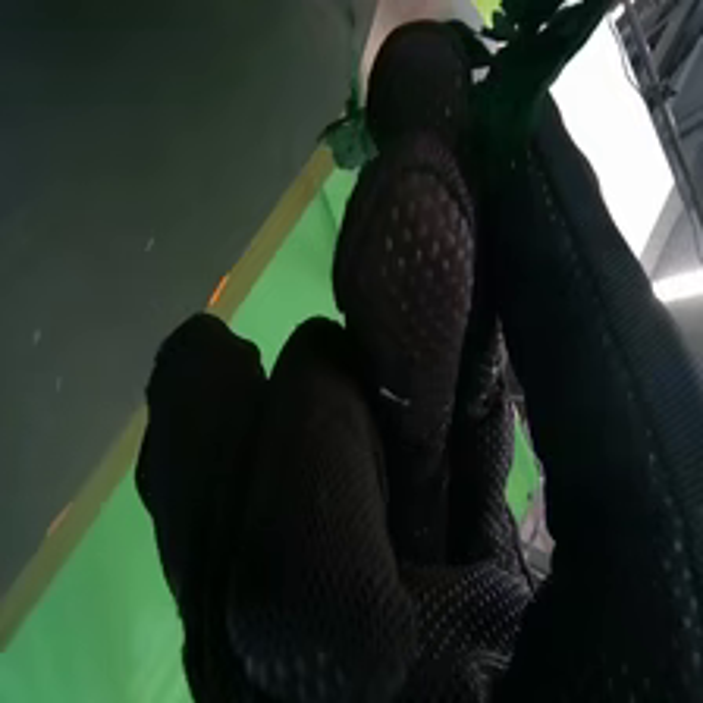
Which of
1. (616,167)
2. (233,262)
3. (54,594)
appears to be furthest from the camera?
(616,167)

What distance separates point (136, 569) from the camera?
114.0cm

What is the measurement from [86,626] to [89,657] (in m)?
0.057

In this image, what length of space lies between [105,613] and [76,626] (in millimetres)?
78

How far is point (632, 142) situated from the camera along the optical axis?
2580 millimetres

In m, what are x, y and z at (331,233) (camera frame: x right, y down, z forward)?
(-0.085, -0.231, 1.266)

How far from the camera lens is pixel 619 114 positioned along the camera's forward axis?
2.539 meters

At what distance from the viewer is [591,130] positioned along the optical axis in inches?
96.32

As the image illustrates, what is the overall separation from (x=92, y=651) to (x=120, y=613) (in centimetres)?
9.8

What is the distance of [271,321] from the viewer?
3.979 ft

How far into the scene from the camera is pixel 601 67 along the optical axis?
8.145ft

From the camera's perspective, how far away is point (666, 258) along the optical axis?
280.1cm

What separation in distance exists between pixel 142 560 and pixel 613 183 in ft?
10.094

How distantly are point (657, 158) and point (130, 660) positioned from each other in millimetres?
3660

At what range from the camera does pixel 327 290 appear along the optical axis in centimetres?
126.7

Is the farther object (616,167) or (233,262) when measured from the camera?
(616,167)

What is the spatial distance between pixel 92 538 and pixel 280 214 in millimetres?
1143

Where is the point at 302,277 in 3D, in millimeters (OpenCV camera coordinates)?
(-182, -140, 1240)

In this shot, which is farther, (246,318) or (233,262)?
(246,318)

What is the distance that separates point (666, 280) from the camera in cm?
276.3

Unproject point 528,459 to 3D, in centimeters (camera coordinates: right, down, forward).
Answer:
(74.1, 26.6, 150.4)

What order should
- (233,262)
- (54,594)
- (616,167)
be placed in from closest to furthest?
(233,262)
(54,594)
(616,167)
